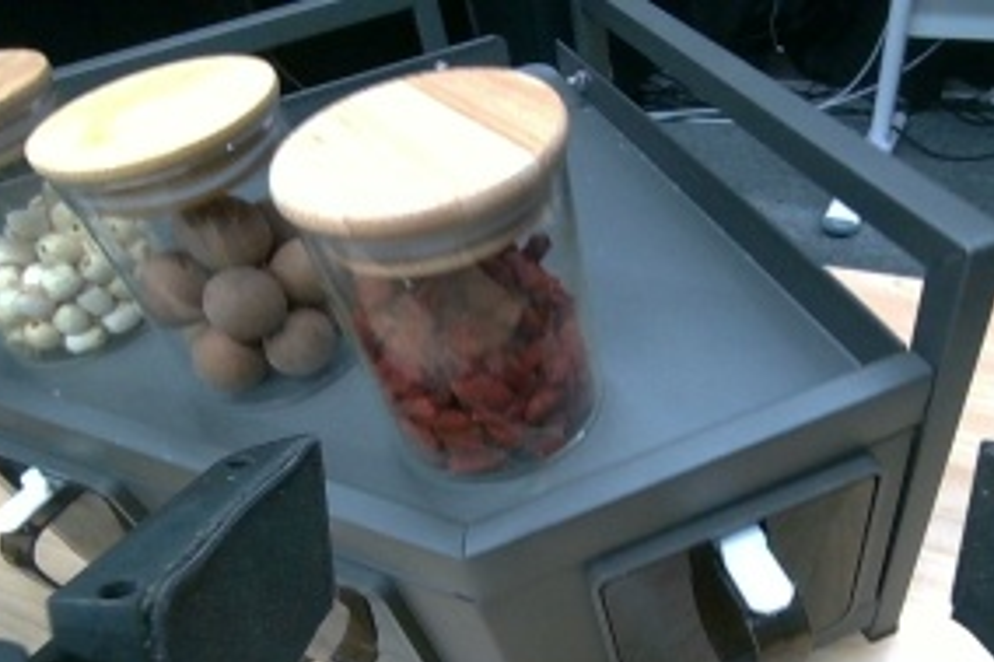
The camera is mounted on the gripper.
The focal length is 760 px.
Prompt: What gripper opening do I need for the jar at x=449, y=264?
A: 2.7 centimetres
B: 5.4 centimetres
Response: B

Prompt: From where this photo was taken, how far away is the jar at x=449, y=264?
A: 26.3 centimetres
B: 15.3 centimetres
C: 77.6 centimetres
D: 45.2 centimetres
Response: B

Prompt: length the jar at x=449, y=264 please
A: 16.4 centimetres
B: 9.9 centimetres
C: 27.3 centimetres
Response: B

